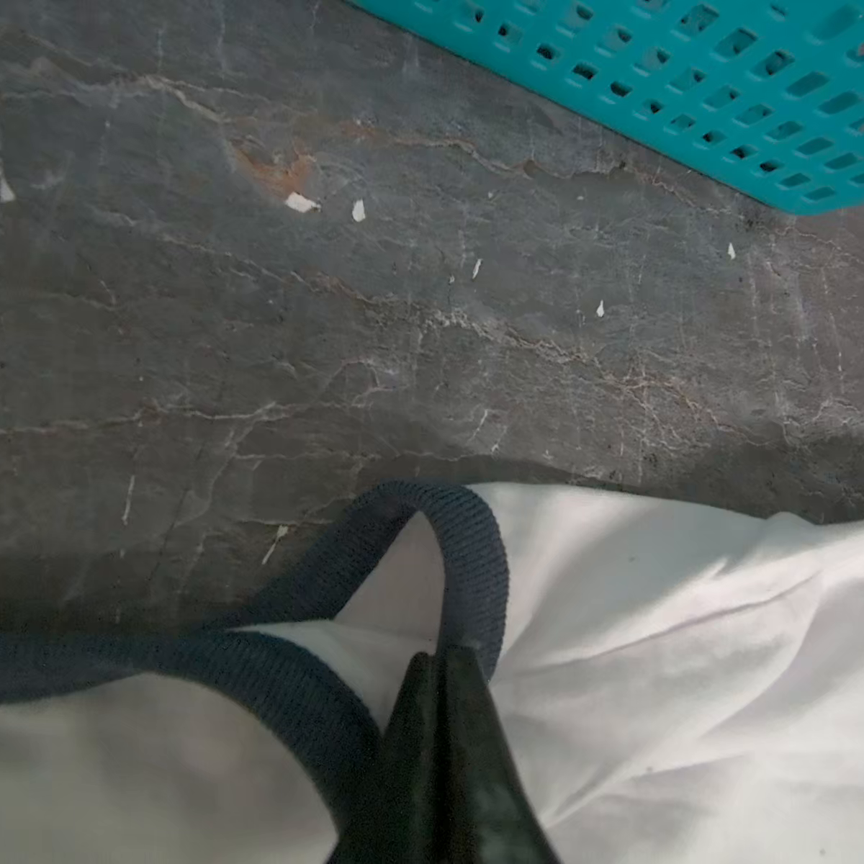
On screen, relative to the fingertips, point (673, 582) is higher.
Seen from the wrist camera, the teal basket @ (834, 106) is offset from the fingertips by 0.105 metres to the right.
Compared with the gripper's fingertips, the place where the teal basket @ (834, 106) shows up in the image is higher.
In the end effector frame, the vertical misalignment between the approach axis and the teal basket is 0.099 metres up.
